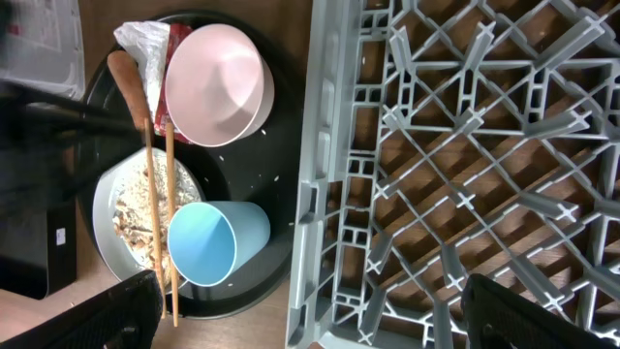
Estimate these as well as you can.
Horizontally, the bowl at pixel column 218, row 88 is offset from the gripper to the left.
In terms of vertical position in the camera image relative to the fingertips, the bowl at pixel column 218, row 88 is further up.
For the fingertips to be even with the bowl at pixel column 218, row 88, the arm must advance 12.0 inches.
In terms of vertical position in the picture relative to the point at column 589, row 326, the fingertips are further up.
